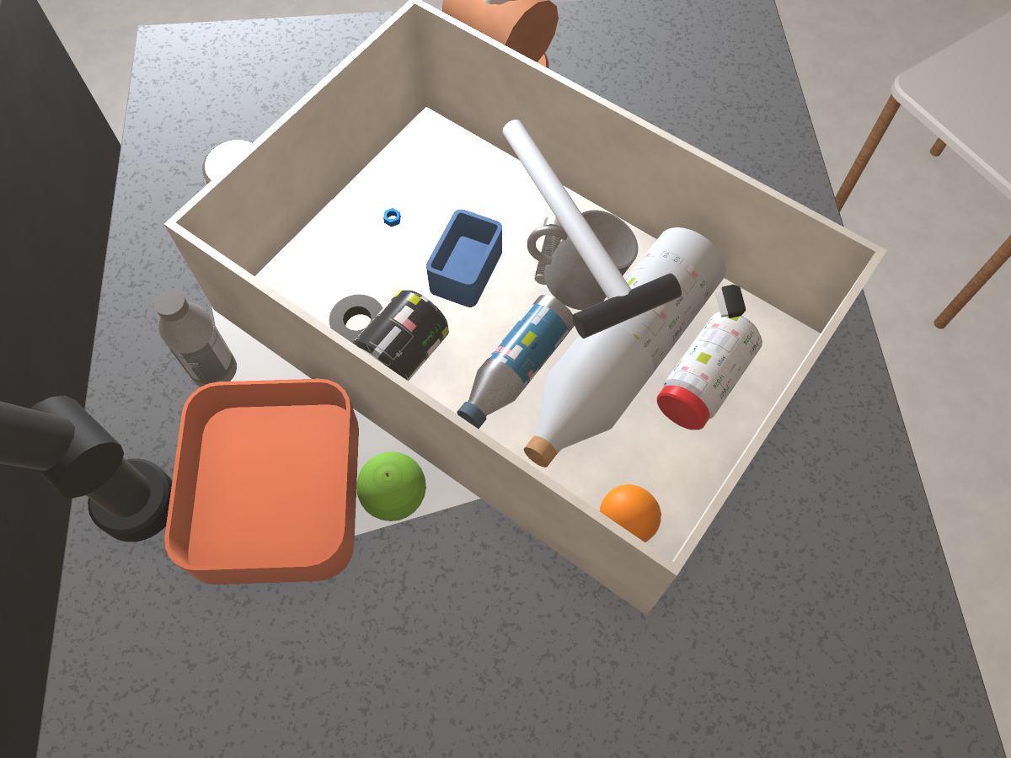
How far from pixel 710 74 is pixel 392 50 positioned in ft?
1.47

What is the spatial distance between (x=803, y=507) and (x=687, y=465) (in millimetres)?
128

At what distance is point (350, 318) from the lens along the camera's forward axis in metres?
1.02

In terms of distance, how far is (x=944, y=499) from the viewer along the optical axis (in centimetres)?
192.2

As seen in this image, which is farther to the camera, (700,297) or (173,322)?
(700,297)

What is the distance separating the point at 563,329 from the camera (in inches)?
38.30

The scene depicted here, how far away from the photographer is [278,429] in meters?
0.96

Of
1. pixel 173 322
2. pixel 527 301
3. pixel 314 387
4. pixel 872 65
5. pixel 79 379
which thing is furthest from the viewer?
pixel 872 65

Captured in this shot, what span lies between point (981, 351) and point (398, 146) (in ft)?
5.26

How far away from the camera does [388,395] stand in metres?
0.85

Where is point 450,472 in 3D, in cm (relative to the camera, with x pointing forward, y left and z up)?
(92.8, 5.8, -10.0)

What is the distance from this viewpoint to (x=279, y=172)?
0.98 meters

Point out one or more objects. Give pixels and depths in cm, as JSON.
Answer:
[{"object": "mug", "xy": [572, 268], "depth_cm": 96.1}]

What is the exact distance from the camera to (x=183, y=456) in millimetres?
897

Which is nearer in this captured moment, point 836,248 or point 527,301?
point 836,248

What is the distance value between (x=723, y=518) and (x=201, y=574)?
53.1 cm

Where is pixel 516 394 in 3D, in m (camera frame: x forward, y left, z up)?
(0.947, -0.012, -0.017)

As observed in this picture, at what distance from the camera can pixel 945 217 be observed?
2254 millimetres
